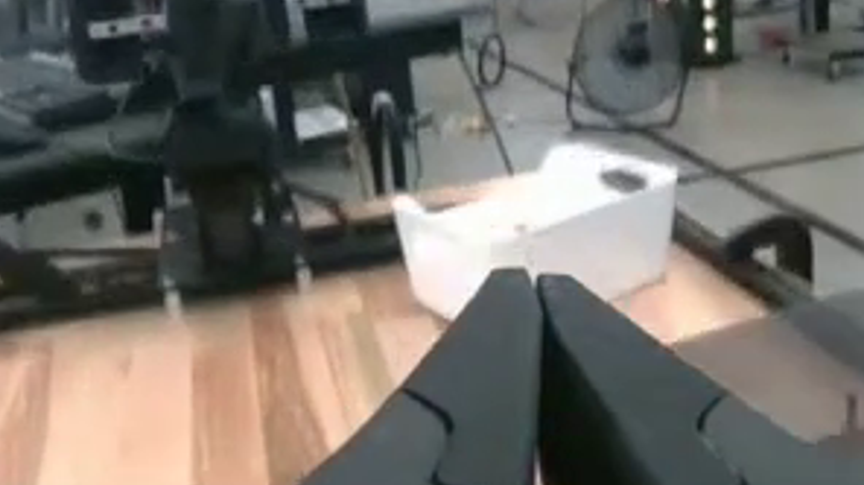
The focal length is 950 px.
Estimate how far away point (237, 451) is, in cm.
56.3
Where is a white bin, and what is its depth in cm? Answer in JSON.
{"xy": [564, 226], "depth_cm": 66.1}
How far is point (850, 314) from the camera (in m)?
0.51
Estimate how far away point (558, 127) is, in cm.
425.7
